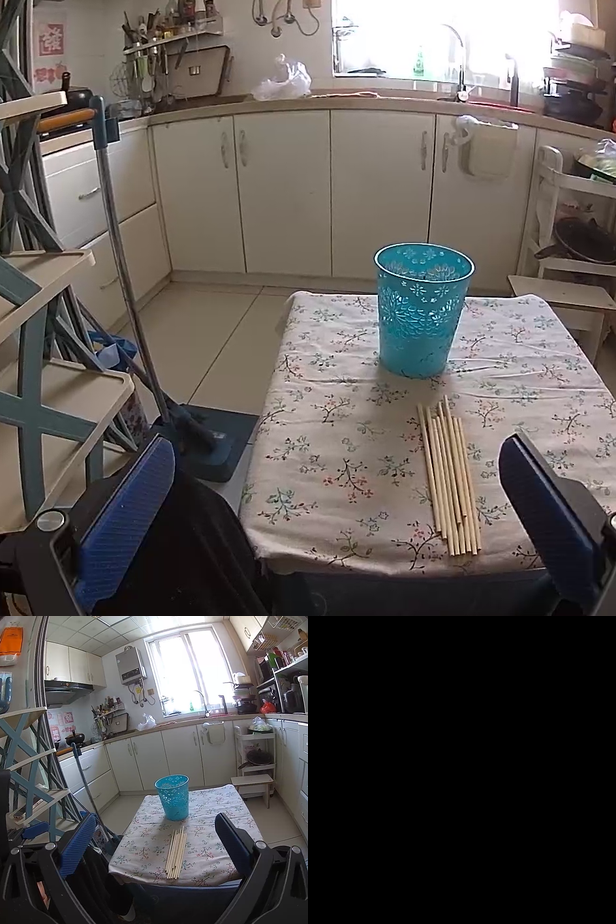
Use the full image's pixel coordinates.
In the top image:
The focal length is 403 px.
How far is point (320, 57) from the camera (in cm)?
163.4
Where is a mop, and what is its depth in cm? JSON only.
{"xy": [214, 445], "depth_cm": 90.9}
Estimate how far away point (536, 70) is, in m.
1.490
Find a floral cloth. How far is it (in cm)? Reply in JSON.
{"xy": [330, 422], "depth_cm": 49.0}
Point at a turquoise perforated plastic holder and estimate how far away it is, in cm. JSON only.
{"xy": [423, 309], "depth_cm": 49.7}
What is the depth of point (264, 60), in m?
1.656
